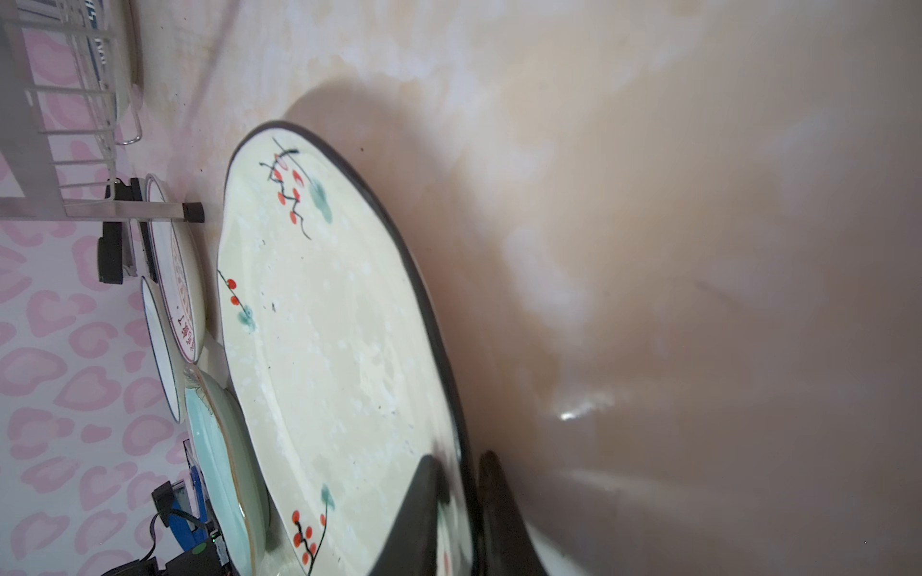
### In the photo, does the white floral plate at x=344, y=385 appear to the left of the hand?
yep

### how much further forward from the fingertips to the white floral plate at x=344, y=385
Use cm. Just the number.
4.3

